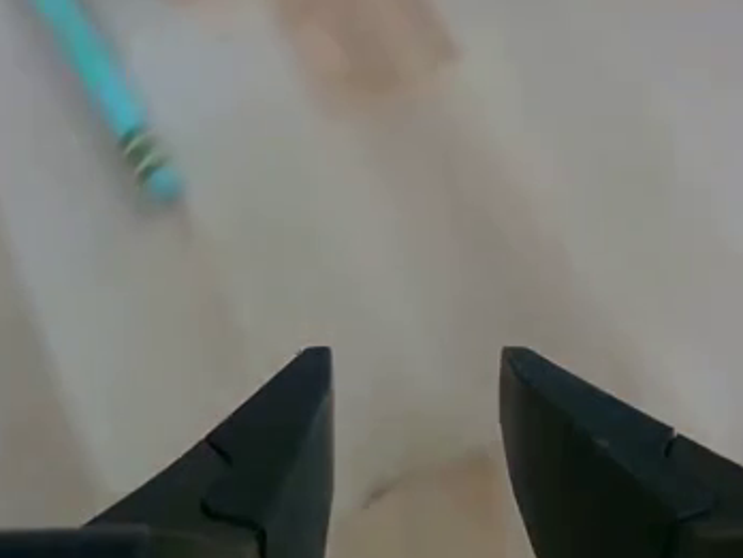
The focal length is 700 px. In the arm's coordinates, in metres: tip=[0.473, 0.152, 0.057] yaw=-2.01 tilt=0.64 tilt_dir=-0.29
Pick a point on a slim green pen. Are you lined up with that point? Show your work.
Slim green pen: at (71, 35)
Where the gripper would land if it went straight down: (439, 407)
Gap right in the image ~ -0.102 m
Gap up in the image ~ 0.102 m
Image right, in the arm's axes = (cos(yaw), sin(yaw)) = (cos(-2.01), sin(-2.01)) = (-0.425, -0.905)
Image up, in the arm's axes = (-sin(yaw), cos(yaw)) = (0.905, -0.425)
Move = gap right * image right + gap up * image up = -0.102 * (-0.425, -0.905) + 0.102 * (0.905, -0.425) = (0.136, 0.049) m
Target = tip + move = (0.473, 0.152) + (0.136, 0.049) = (0.609, 0.201) m
Length of the move = sqrt(0.136**2 + 0.049**2) = 0.145 m
Lined up (within 0.02 m)? 0.145 >= 0.02, so no
